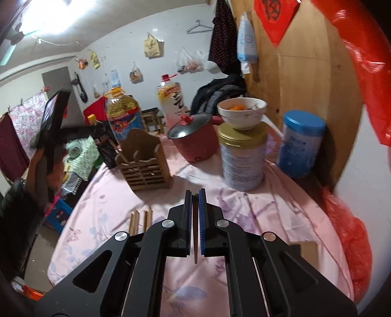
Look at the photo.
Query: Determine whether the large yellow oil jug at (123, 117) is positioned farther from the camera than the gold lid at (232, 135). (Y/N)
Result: Y
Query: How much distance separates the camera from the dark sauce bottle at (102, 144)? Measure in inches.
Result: about 22.8 in
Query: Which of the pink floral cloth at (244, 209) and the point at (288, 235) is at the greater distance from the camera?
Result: the pink floral cloth at (244, 209)
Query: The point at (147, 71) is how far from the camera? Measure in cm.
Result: about 221.8 cm
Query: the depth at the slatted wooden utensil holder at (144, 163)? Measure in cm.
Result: about 42.2 cm
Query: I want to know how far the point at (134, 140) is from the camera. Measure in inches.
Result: about 17.5 in
